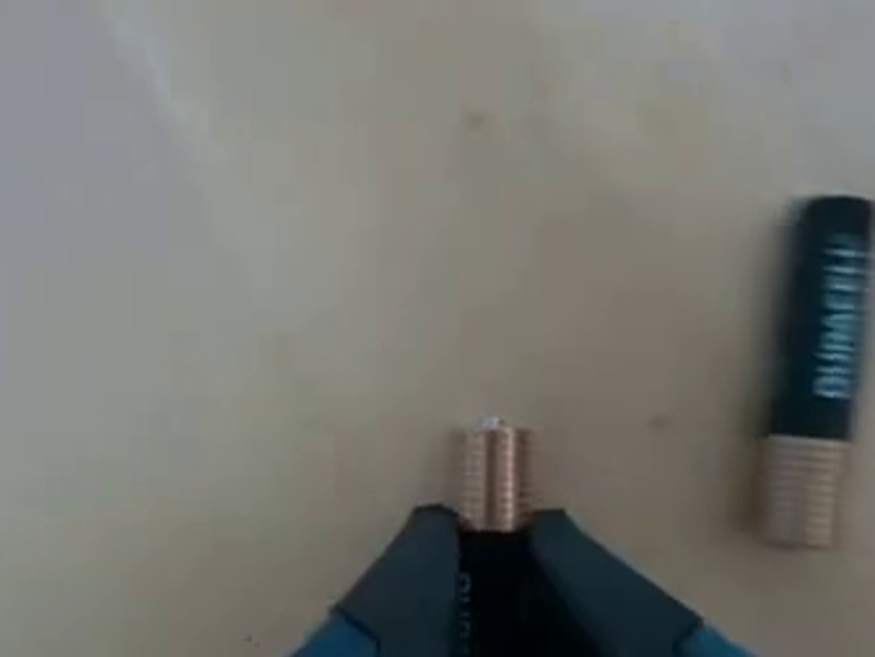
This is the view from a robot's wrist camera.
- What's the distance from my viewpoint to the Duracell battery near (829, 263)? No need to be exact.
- It's roughly 0.09 metres from the lens.
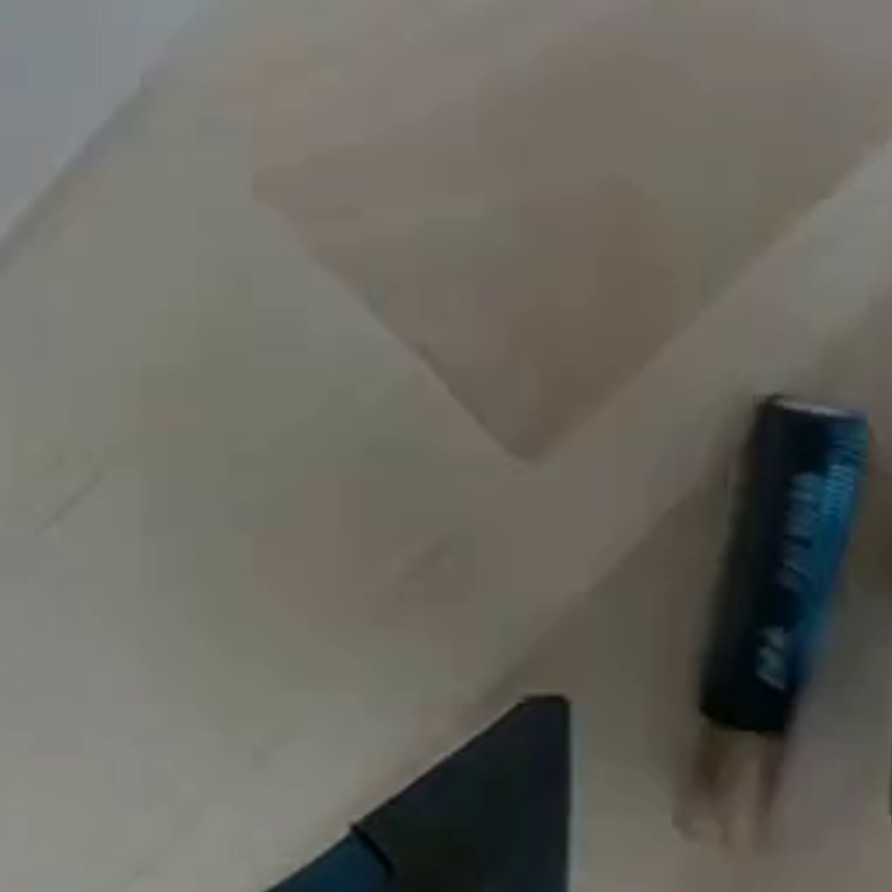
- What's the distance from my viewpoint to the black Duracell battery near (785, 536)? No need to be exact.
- It's roughly 0.10 metres from the lens.
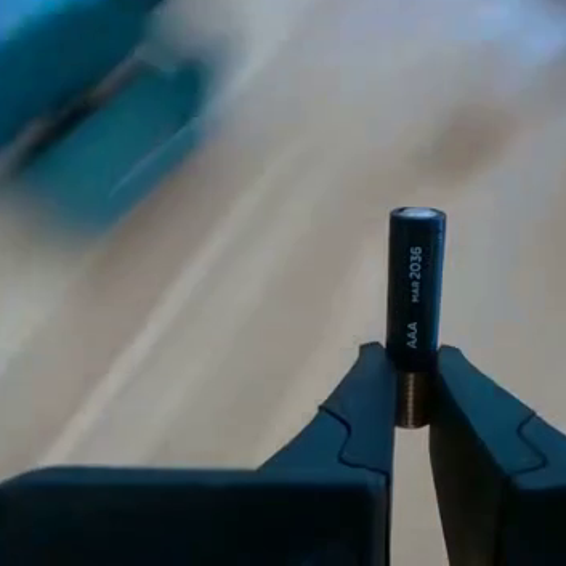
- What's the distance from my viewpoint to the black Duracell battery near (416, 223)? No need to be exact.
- It's roughly 0.10 metres from the lens.
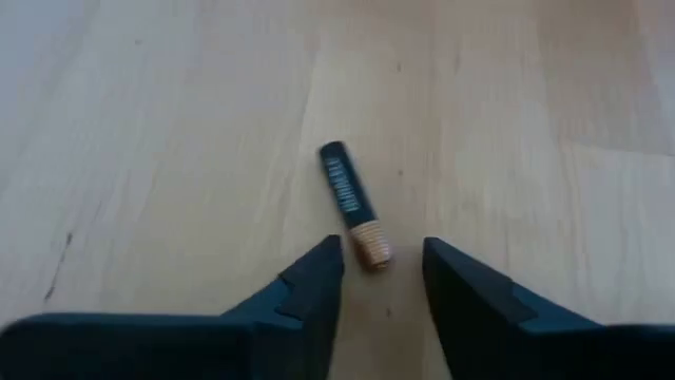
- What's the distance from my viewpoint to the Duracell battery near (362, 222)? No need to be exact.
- It's roughly 0.09 metres from the lens.
